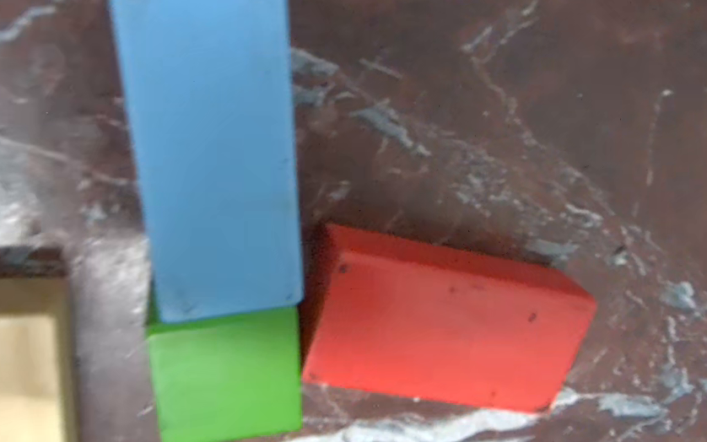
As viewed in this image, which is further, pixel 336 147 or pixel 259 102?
pixel 336 147

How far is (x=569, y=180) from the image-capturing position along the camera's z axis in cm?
14.0

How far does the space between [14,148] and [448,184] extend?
91 millimetres

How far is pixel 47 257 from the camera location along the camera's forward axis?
0.112 m

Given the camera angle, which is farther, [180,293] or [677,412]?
[677,412]

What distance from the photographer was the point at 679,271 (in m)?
0.160

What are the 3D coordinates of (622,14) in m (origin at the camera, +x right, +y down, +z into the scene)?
(0.054, -0.041, 0.127)

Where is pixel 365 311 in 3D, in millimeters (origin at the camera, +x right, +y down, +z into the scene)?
(1, 17, 120)

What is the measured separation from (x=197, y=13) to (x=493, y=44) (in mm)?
63

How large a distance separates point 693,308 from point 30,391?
0.162 metres

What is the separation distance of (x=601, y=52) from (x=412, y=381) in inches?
3.03

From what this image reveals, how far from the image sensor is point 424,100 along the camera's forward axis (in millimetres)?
122

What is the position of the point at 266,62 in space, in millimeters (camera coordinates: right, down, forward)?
(-15, -25, 94)

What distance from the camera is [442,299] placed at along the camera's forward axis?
4.90 inches

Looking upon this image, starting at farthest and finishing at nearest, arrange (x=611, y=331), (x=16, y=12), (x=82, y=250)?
(x=611, y=331)
(x=82, y=250)
(x=16, y=12)

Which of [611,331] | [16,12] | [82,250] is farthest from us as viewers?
[611,331]

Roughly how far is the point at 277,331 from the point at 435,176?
0.047 m

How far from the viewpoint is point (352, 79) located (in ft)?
0.379

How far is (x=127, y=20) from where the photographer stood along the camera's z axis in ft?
0.278

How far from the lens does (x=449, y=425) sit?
16.0 centimetres

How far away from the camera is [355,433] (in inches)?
6.03

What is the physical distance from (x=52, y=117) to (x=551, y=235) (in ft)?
0.375

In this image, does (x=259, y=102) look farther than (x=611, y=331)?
No
